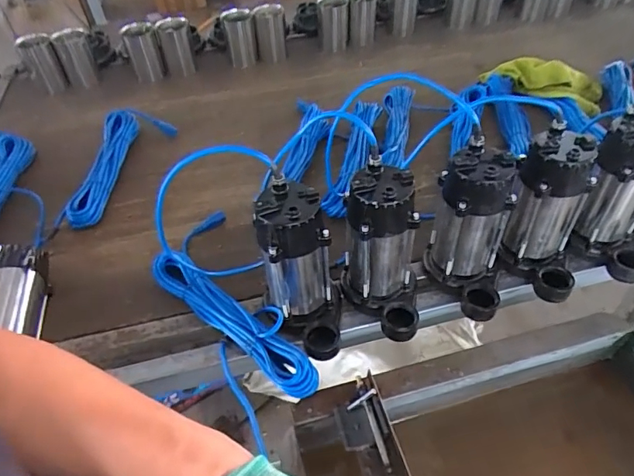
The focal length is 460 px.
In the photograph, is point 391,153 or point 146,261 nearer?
point 146,261

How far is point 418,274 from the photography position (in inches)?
32.37

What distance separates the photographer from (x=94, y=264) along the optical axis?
90.6 centimetres

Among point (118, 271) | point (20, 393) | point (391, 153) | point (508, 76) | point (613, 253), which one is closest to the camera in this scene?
point (20, 393)

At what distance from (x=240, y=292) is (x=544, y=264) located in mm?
534

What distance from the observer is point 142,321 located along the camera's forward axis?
2.549 ft

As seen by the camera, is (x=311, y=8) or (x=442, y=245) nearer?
(x=442, y=245)

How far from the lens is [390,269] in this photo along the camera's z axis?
2.387 ft

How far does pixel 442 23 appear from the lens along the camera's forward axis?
142.4cm

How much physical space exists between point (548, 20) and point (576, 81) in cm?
46.9

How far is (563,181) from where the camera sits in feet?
2.111

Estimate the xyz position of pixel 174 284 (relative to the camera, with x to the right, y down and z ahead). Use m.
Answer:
(-0.242, 0.078, 0.775)

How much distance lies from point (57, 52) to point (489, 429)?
4.966 feet

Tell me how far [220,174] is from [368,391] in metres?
0.644

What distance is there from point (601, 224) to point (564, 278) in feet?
0.451

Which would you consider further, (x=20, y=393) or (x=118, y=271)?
(x=118, y=271)

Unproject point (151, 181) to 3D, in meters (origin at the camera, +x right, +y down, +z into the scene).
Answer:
(-0.423, -0.145, 1.170)

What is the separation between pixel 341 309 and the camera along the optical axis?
76.2 centimetres

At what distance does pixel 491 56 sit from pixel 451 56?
13.5 cm

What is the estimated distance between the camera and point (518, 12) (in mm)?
1551

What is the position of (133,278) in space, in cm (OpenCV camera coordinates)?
(-34.8, 7.7, 87.0)

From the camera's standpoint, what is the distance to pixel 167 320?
770mm

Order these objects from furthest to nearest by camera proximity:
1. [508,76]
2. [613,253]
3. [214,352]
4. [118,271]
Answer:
[508,76] > [118,271] > [613,253] > [214,352]
